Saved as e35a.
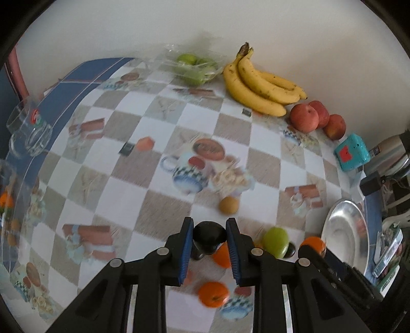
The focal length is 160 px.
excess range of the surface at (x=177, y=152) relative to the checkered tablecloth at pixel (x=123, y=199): 0.044 metres
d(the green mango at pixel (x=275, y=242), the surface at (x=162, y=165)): 0.196 metres
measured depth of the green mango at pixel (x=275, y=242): 0.183 metres
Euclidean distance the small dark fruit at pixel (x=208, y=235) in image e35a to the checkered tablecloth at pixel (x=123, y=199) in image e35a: 0.148 metres
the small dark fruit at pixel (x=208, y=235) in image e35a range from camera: 0.112 metres
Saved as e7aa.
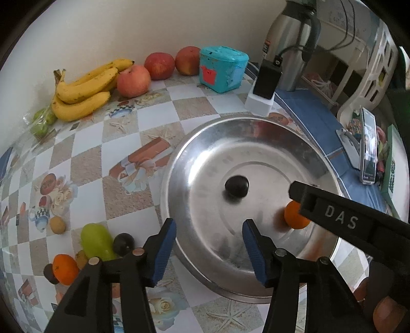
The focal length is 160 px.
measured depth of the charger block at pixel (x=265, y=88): 0.229 metres
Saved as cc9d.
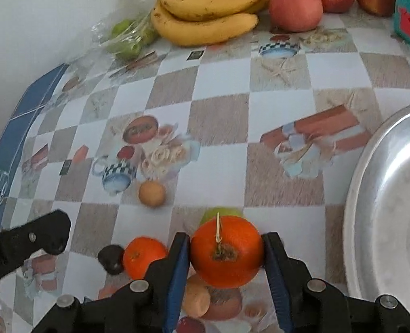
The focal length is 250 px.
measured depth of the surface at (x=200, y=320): 0.170 metres
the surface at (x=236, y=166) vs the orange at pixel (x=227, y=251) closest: The orange at pixel (x=227, y=251)
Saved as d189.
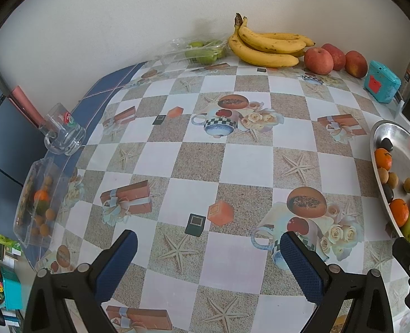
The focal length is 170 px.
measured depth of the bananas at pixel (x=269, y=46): 0.298 metres
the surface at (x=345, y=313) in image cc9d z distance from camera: 0.057 metres
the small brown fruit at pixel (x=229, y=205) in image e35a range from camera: 0.204 metres
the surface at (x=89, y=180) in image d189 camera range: 0.270 metres
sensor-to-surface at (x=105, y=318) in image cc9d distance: 0.067 metres
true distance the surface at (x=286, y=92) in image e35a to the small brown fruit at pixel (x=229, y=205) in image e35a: 0.281 metres
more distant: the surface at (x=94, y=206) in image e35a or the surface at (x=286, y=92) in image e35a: The surface at (x=286, y=92) in image e35a
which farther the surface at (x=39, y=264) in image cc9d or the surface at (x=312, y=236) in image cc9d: The surface at (x=39, y=264) in image cc9d
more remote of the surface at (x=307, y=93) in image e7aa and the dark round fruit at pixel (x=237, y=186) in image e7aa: The surface at (x=307, y=93) in image e7aa
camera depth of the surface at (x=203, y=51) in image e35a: 0.327 metres
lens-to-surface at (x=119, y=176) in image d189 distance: 0.254 metres
